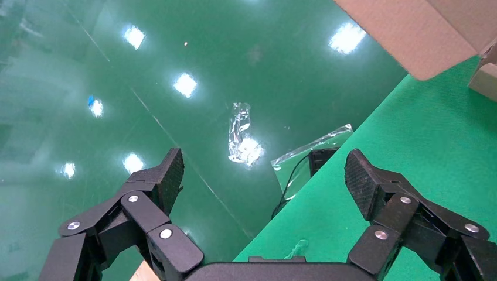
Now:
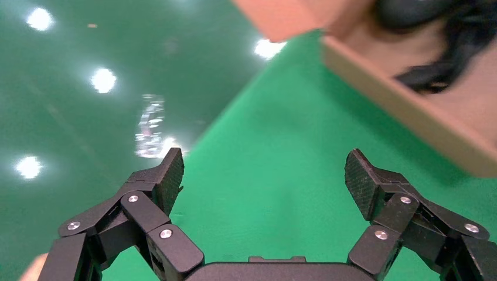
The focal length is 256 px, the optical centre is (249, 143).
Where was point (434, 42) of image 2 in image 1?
out of view
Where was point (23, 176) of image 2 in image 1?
hidden
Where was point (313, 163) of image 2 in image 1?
[455, 201]
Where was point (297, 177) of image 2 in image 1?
hidden
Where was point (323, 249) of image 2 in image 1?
out of view
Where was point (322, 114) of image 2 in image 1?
[464, 147]
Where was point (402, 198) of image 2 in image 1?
on the gripper
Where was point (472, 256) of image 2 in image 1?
on the gripper
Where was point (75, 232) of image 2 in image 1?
on the gripper
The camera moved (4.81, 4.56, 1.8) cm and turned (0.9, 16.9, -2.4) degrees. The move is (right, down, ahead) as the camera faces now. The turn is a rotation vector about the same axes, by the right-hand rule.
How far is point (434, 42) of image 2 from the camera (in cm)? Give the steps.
Match in image 1: out of view, so can't triangulate
Depth by eye ~ 23.9 cm
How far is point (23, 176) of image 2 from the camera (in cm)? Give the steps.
Match in image 1: hidden, so can't triangulate
Depth by eye ~ 37.7 cm
